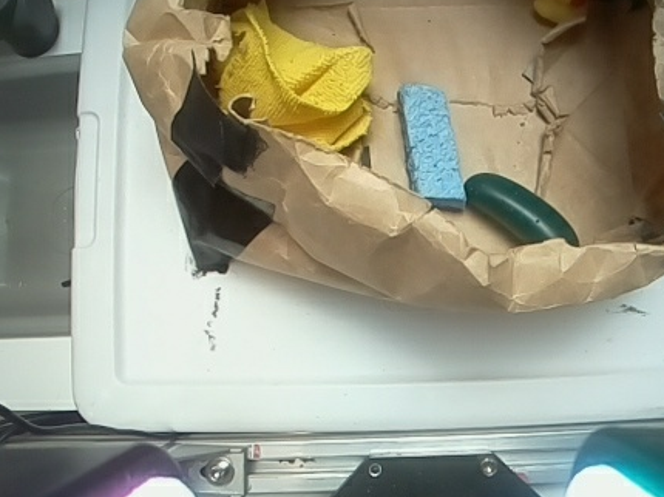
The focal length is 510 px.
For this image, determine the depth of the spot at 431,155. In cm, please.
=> 29.4 centimetres
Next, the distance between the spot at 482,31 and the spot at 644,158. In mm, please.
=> 127 millimetres
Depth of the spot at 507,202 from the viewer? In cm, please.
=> 28.1 centimetres
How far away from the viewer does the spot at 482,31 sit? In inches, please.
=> 12.7 inches
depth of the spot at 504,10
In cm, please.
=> 32.3 centimetres
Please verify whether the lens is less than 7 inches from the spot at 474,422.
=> no
